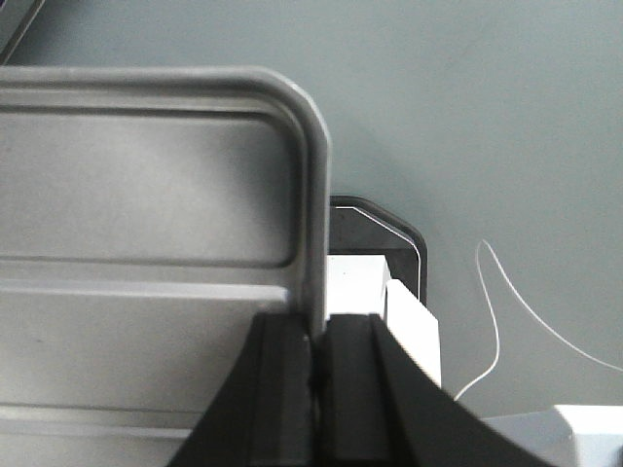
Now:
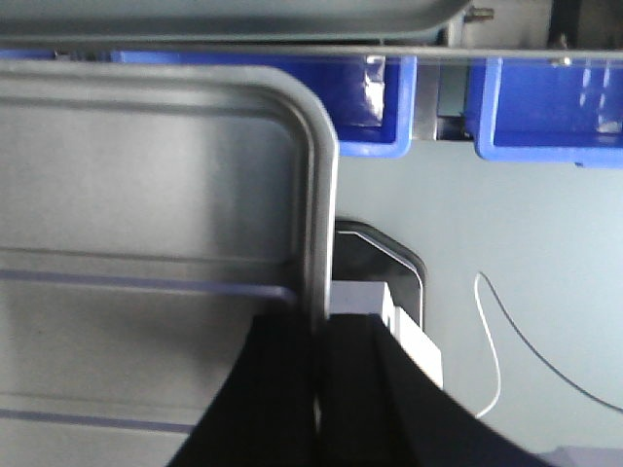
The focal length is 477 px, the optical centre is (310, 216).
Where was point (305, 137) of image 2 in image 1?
moved
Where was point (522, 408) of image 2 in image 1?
[525, 372]
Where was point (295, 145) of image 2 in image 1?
moved
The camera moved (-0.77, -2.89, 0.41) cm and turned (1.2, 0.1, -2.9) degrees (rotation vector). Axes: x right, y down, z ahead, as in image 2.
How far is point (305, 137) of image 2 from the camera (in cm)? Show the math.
Match in image 1: it moved, so can't triangulate
Depth: about 11.3 cm
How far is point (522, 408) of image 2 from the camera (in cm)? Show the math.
Match in image 1: (525, 372)
Lens distortion: small
Corrected for the turn = (525, 372) rotated by (-1.2, -0.1, 2.9) degrees = (517, 394)
Shift in y = 394 - 408 = -14 px
Pixels from centre = 394 - 216 = 178 px
Depth = (focal length * move down - pixels from centre * move ahead) / shift = (477 * (-2.89) - 178 * 0.41) / (-14) = (-1378.53 - 72.98) / (-14) = -1451.51 / (-14) = 103.7 cm
